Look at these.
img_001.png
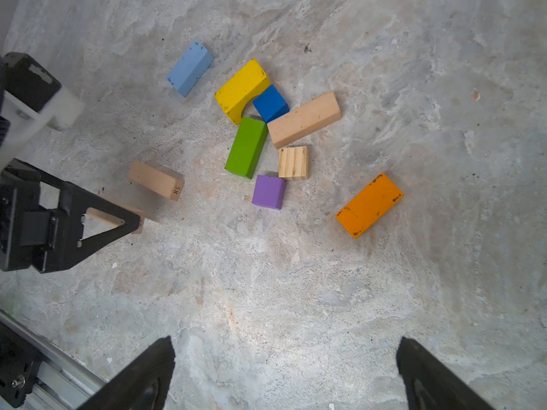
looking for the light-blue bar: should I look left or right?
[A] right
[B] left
B
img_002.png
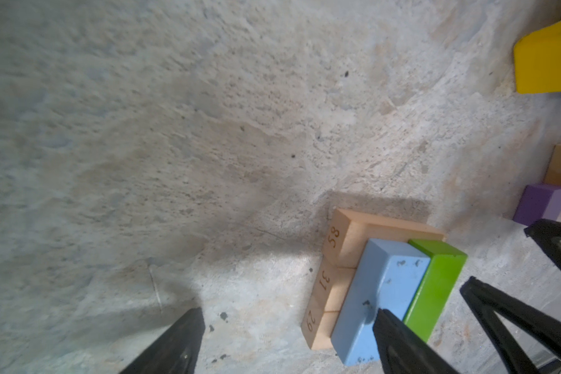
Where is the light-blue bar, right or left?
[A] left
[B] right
B
